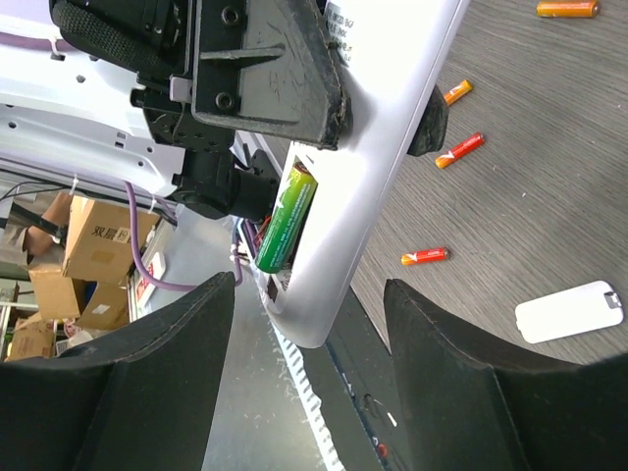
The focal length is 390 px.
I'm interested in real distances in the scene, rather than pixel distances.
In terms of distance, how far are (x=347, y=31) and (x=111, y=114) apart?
0.241m

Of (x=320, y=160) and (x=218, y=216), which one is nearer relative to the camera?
(x=320, y=160)

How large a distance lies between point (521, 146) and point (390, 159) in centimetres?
24.0

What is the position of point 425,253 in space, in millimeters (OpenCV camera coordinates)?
(94, 16, 328)

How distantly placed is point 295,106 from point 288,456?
0.411 metres

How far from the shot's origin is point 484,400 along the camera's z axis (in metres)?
0.061

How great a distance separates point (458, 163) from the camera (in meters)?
0.332

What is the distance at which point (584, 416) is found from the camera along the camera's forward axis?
0.044 m

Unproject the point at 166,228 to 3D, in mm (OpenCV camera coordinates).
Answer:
(-334, -16, 858)

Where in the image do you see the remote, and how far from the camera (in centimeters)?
[387, 147], 10.1 centimeters

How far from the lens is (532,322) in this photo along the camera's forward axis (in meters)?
0.260

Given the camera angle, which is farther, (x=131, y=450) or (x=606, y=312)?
(x=606, y=312)

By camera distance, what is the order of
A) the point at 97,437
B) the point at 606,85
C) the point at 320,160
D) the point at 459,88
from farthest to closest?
the point at 459,88
the point at 606,85
the point at 320,160
the point at 97,437

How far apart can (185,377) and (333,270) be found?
0.174 ft

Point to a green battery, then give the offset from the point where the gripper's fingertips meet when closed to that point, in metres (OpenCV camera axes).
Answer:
[287,218], offset (-0.007, -0.024, -0.020)

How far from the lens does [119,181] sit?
0.725m

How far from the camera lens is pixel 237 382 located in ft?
1.680

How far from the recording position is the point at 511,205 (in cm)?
29.0

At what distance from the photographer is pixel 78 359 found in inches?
2.49
